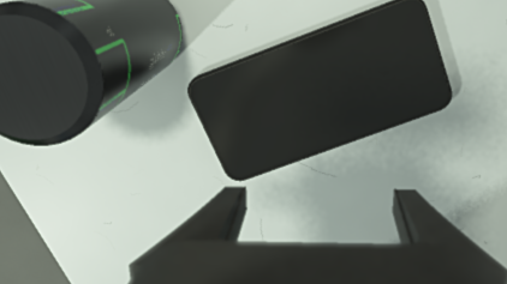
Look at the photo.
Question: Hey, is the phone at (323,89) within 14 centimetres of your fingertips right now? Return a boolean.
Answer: False

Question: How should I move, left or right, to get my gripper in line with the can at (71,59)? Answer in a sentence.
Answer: Relative to my fingers, the can at (71,59) is on my left.

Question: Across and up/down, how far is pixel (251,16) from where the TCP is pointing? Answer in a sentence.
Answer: Before approaching pixel (251,16), the arm must first move 4.2 centimetres to the left and 3.0 centimetres up.

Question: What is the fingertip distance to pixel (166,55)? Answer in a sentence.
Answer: The gap between the jaw tips and pixel (166,55) is about 16.9 centimetres.

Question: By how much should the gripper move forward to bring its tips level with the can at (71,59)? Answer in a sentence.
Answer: The can at (71,59) lies ahead of the gripper tips, along the gripper axis, by 5.1 centimetres.

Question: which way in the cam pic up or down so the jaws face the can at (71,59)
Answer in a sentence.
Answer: Seen from the hand camera, aiming at the can at (71,59) calls for a shift up.

